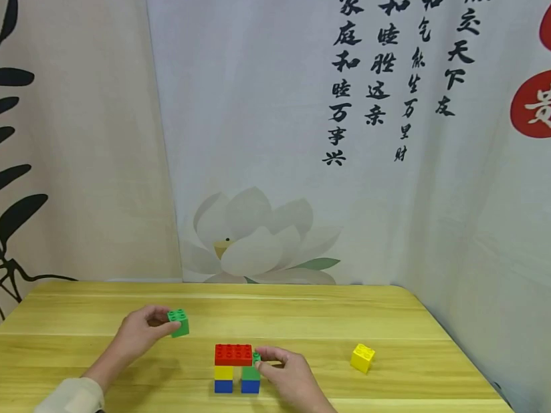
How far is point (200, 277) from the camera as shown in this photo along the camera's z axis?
84.3 centimetres

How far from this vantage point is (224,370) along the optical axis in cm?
54.8

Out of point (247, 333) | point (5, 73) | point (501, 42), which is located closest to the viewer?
point (5, 73)

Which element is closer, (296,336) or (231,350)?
(231,350)

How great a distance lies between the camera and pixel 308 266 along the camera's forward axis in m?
0.87

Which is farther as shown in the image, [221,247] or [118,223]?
[221,247]

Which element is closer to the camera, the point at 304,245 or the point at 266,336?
the point at 266,336

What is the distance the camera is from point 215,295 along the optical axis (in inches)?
31.74

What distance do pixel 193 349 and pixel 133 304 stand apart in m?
0.20

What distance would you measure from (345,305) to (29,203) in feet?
2.62

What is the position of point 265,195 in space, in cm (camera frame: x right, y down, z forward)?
(-2.6, -2.9, 74.9)

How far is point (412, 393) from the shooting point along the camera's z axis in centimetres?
63.6

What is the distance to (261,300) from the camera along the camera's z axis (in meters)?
0.81

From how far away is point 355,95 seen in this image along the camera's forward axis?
0.67 metres

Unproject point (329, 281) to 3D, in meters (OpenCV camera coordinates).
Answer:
(0.141, 0.222, 0.909)

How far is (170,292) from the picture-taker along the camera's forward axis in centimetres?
79.5

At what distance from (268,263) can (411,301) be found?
374mm

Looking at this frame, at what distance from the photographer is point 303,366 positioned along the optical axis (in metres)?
0.53

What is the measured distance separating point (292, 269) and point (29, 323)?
0.63 m

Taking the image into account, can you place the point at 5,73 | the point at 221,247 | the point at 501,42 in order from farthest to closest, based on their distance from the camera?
the point at 221,247
the point at 501,42
the point at 5,73

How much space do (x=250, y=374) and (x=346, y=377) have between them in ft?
0.64

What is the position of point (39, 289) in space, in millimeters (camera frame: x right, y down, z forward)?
(-596, 234, 744)

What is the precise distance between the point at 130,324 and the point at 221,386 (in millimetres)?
207
